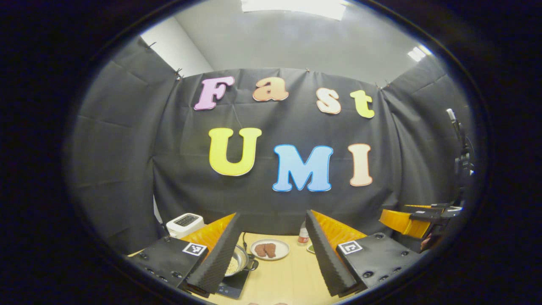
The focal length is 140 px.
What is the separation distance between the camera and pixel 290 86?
0.950 metres

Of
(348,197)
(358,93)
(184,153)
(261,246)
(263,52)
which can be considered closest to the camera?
(261,246)

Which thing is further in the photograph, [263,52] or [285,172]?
[263,52]

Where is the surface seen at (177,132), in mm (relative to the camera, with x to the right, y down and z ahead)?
(-712, -188, 839)

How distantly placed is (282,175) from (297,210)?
25.9 cm

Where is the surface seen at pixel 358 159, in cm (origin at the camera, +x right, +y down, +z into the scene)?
(56.6, 3.6, 74.8)

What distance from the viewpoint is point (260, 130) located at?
83.7cm

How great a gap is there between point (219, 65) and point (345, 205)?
2.789 metres

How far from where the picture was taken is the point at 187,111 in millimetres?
888

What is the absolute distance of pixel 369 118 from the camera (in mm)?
841

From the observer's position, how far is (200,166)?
0.789 metres

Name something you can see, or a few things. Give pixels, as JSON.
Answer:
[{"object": "induction cooktop", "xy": [231, 286]}, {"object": "pot", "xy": [237, 262]}]

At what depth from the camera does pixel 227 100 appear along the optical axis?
3.025 feet

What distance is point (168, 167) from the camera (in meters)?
0.801

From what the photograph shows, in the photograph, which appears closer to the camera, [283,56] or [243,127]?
[243,127]

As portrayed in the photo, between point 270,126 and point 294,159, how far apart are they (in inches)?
11.06

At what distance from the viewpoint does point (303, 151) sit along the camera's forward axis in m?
0.795

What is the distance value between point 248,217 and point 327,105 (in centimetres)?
104.1
